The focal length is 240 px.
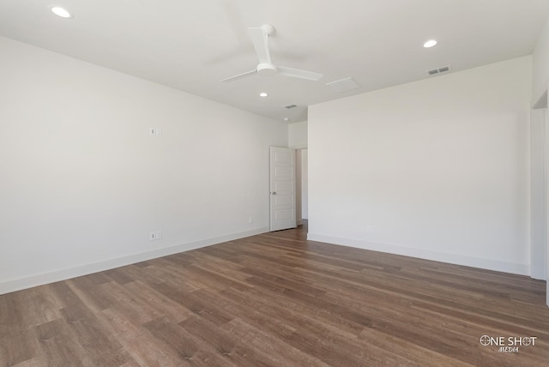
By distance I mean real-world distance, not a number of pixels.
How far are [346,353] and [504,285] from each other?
2586 millimetres

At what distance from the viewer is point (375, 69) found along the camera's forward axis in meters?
3.65

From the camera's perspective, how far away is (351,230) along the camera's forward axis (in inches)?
192

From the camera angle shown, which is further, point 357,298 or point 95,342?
point 357,298

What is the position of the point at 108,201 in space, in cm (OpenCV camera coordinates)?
(-254, 28, 368)

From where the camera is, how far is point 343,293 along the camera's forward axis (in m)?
2.80

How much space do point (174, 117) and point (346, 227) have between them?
401cm

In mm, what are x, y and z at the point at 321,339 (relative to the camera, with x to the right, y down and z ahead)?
(385, 1289, 1979)

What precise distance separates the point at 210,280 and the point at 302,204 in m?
6.13

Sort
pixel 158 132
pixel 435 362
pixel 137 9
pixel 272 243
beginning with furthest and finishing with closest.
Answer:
pixel 272 243 → pixel 158 132 → pixel 137 9 → pixel 435 362

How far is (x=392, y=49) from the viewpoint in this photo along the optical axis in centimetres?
311

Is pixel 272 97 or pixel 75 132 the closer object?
pixel 75 132

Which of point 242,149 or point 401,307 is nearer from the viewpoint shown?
point 401,307

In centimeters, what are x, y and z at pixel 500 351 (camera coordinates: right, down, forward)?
(173, 129, 183)

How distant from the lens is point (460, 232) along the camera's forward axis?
3.75 metres

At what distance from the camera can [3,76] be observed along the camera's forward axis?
112 inches

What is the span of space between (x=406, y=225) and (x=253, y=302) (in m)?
3.07

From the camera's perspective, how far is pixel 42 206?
3.11 meters

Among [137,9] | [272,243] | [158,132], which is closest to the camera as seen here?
[137,9]

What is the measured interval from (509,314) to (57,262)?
5280 mm

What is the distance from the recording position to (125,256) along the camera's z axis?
151 inches

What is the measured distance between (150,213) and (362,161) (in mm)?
4032

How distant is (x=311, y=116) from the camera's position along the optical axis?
541cm
